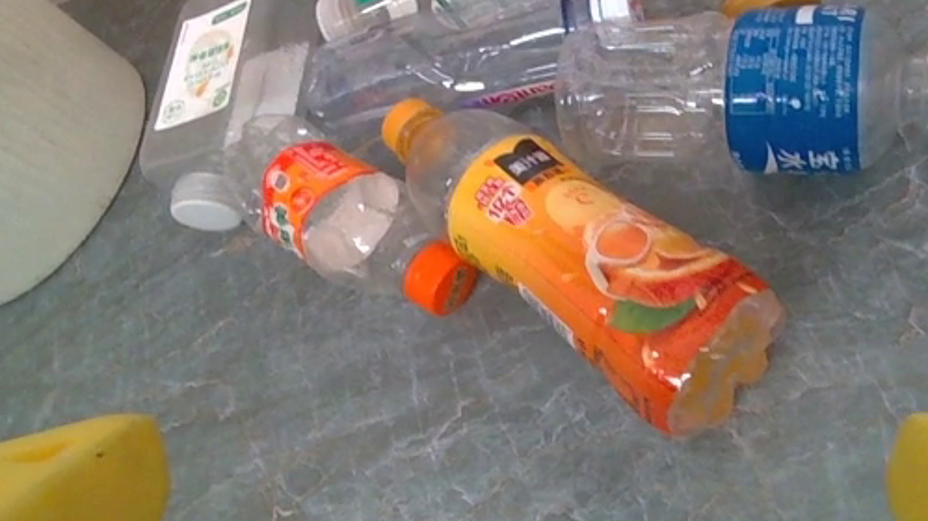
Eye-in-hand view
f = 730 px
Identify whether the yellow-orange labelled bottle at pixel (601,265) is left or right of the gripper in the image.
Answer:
right
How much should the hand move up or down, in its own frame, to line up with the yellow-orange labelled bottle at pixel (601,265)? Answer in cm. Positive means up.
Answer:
-6.8
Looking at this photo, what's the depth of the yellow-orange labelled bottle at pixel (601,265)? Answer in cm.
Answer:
25.5
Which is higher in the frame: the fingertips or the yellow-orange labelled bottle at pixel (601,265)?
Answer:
the yellow-orange labelled bottle at pixel (601,265)
